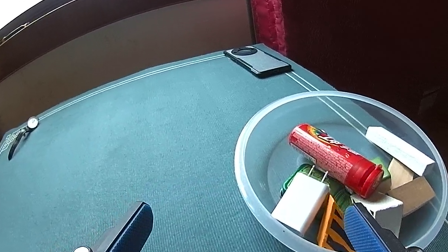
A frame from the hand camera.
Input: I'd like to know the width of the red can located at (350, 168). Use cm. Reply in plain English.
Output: In reality, the red can located at (350, 168) is 2.6 cm wide.
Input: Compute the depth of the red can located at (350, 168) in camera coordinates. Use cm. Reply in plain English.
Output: In this image, the depth of the red can located at (350, 168) is roughly 16.6 cm.
